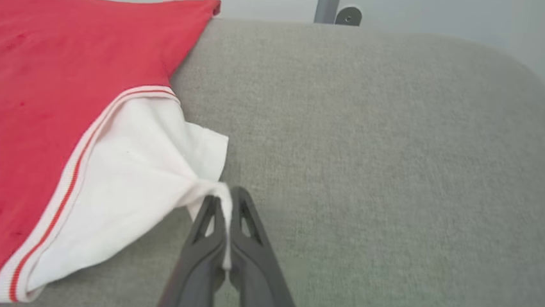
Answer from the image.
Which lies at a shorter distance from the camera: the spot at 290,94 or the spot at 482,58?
spot at 290,94
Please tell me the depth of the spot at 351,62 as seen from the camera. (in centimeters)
30.2
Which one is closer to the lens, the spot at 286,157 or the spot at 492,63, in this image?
spot at 286,157
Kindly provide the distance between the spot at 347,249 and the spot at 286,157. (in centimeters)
7.1
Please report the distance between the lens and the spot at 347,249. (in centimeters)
18.7
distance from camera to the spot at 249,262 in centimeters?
7.3
